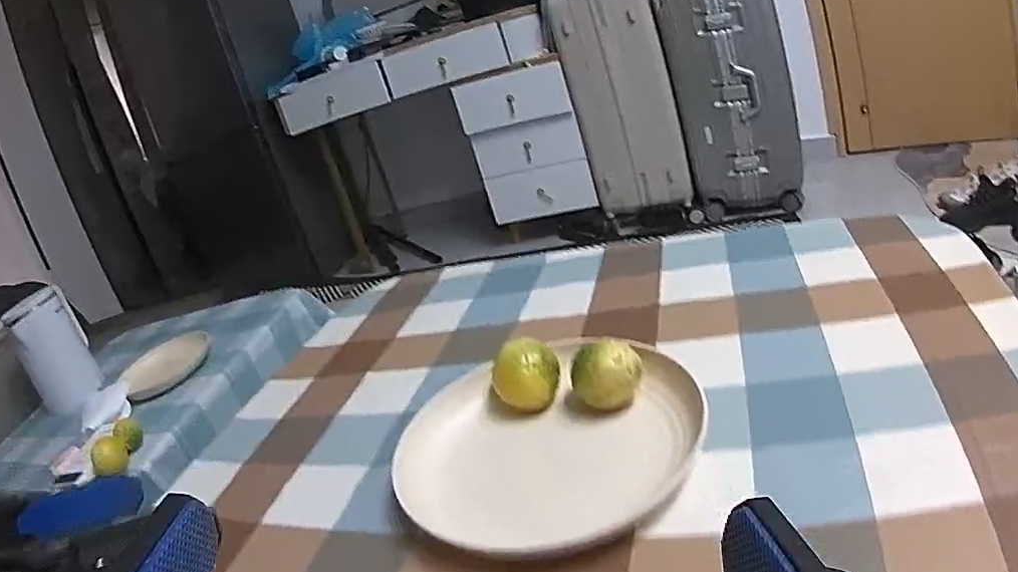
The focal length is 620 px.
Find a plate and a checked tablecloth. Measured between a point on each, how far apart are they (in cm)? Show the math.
Plate: at (545, 484), depth: about 36.7 cm
Checked tablecloth: at (892, 444), depth: about 29.3 cm
Difference across the image: about 20.1 cm
Depth difference = 36.7 - 29.3 = 7.4 cm
Distance = sqrt(difference across the image^2 + depth difference^2) = sqrt(20.1^2 + 7.4^2) = 21.4 cm
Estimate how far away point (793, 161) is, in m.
1.595
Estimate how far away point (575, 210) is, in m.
1.942
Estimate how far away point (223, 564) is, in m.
0.387
